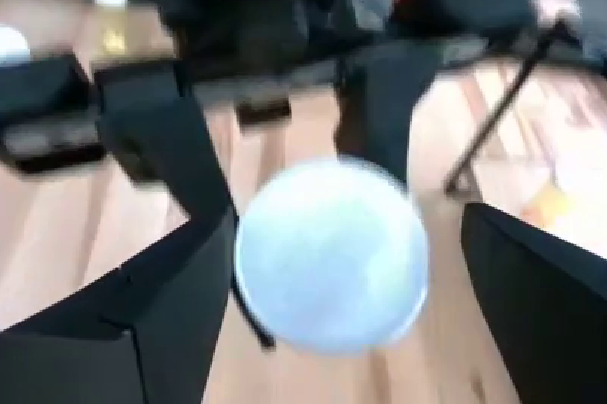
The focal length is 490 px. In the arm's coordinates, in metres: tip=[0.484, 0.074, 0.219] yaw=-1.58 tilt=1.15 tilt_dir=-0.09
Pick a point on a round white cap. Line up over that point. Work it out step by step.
Round white cap: at (331, 255)
Going straight down, the gripper lands at: (358, 234)
Error right in the image ≈ -0.005 m
Error up in the image ≈ -0.004 m
Image right, in the arm's axes = (cos(yaw), sin(yaw)) = (cos(-1.58), sin(-1.58)) = (-0.009, -1.000)
Image up, in the arm's axes = (-sin(yaw), cos(yaw)) = (1.000, -0.009)
Move = error right × image right + error up × image up = -0.005 × (-0.009, -1.000) + (-0.004) × (1.000, -0.009) = (-0.004, 0.005) m
New position = tip + move = (0.484, 0.074) + (-0.004, 0.005) = (0.480, 0.079) m
Distance to move = √((-0.004)² + 0.005²) = 0.006 m
Lined up already (within 0.02 m)? 0.006 < 0.02, so yes
